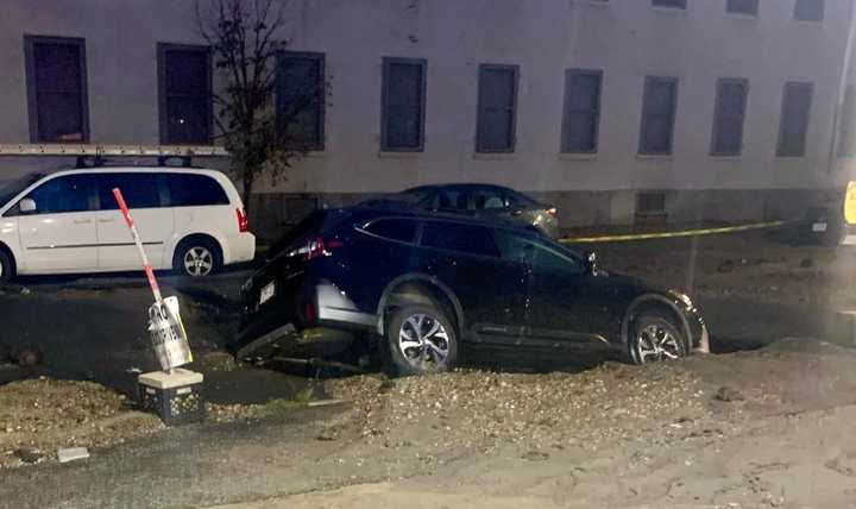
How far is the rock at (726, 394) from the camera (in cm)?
678.3
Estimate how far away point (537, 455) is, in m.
5.607
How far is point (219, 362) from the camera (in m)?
8.227
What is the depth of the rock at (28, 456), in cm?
551.2
